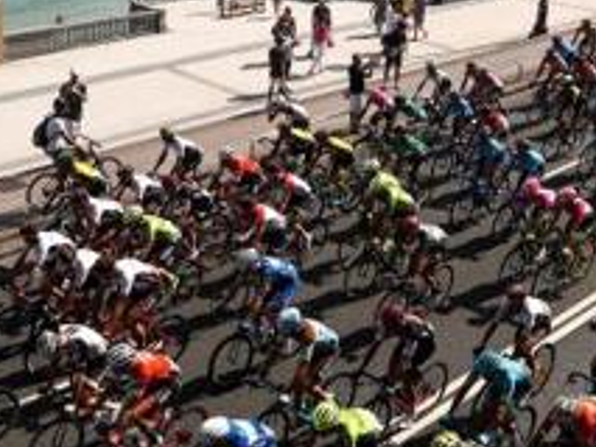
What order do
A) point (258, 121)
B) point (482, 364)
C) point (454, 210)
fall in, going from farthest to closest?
point (258, 121) > point (454, 210) > point (482, 364)

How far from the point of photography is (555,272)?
15.5m

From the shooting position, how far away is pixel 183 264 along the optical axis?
1422cm

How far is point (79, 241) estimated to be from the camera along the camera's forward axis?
46.1 feet

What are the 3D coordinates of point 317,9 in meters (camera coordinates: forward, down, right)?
(27.69, -6.17, 0.49)

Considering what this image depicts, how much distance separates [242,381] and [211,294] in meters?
2.35

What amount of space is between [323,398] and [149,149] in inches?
426

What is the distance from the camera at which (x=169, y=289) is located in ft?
41.4

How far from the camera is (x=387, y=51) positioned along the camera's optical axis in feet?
83.0

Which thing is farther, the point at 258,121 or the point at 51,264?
the point at 258,121

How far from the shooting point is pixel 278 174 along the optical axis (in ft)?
51.2

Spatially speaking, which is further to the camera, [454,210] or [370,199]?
[454,210]

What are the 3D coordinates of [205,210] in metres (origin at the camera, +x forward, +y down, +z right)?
(14.36, -0.19, -1.42)

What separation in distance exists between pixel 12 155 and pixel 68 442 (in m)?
10.3

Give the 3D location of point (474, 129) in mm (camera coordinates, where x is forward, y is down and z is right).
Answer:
(18784, -1789, 3251)

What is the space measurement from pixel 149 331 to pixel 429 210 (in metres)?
7.55

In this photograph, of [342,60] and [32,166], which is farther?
[342,60]

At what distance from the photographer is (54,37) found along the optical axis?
1101 inches

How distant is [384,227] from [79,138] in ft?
22.7

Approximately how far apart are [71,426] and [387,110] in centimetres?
1033

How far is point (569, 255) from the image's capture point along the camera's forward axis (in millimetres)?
15482

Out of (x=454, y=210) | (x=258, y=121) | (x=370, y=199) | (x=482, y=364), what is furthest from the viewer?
(x=258, y=121)

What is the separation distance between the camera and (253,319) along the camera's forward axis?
1221cm
